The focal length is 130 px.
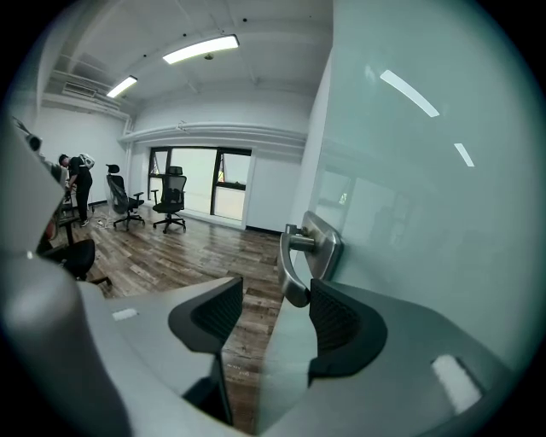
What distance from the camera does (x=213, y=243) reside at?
76.76 inches

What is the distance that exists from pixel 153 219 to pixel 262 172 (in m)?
2.487

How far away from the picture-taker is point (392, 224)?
0.082 m

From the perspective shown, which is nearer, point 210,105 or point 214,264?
point 214,264

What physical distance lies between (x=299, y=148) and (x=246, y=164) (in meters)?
1.126

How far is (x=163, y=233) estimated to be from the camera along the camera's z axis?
70.23 inches

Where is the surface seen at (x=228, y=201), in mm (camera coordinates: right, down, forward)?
(-1070, -317, 2882)

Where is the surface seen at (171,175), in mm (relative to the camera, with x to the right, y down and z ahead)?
(-1972, -773, 2045)

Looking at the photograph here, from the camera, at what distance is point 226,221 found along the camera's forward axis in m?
2.777

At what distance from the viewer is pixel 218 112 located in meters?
2.123

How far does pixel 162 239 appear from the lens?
163.8 cm

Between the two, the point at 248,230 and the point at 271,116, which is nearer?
the point at 271,116

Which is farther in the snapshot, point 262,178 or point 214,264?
point 262,178

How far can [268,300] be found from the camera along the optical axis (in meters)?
1.141

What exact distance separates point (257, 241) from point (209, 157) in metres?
2.194

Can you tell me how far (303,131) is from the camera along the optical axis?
2.112 meters

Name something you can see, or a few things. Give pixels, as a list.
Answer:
- lever handle [287, 266]

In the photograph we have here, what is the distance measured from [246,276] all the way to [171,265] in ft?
3.014
